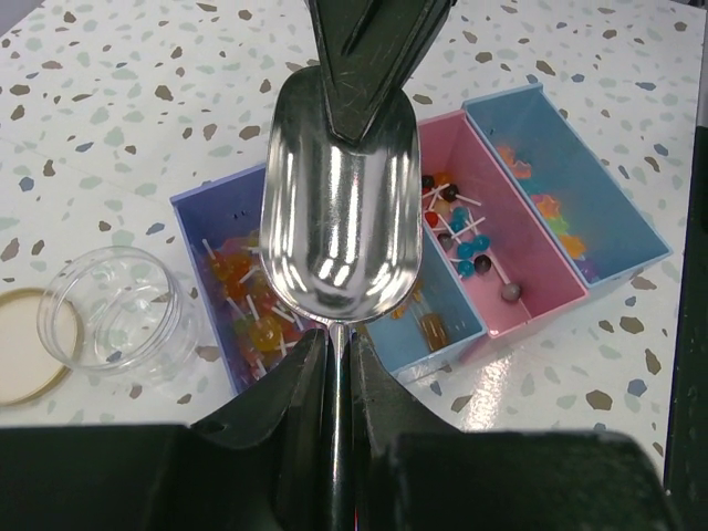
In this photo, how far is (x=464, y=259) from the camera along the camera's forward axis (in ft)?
1.142

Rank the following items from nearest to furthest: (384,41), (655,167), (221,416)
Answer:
1. (221,416)
2. (384,41)
3. (655,167)

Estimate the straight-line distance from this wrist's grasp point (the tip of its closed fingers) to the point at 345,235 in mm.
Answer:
37

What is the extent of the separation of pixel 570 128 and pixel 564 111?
0.131m

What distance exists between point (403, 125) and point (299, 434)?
12.8cm

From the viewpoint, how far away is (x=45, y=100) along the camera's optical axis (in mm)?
416

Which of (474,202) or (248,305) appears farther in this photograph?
(474,202)

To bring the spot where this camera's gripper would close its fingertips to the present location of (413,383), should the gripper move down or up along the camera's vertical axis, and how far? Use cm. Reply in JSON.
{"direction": "down", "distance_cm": 5.9}

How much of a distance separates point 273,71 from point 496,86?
233 mm

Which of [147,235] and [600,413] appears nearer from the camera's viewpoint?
[600,413]

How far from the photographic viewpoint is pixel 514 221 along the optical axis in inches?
12.38

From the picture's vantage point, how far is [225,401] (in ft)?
0.993

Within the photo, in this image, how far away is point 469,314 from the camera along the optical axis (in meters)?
0.265

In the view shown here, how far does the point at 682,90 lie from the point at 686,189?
0.451ft

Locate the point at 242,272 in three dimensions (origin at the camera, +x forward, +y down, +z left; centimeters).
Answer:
(32.5, 0.3, 8.9)

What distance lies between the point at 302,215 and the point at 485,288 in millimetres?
225

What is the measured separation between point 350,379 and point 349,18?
145 mm

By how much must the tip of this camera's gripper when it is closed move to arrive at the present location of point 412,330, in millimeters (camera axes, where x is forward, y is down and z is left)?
(175, 21, -46)

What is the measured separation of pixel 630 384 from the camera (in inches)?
12.56

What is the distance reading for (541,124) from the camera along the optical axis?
355mm

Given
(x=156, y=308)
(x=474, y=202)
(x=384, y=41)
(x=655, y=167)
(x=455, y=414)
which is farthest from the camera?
(x=655, y=167)

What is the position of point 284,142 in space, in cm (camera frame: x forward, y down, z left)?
(16.6, -4.9, 2.9)

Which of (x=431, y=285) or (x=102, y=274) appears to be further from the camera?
(x=102, y=274)

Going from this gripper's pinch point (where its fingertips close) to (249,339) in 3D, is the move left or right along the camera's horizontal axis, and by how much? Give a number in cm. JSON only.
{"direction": "left", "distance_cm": 6.9}

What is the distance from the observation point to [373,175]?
0.161 m

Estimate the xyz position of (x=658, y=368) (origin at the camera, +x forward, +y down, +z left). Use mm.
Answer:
(325, 76, -227)

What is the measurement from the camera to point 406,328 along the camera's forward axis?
323 millimetres
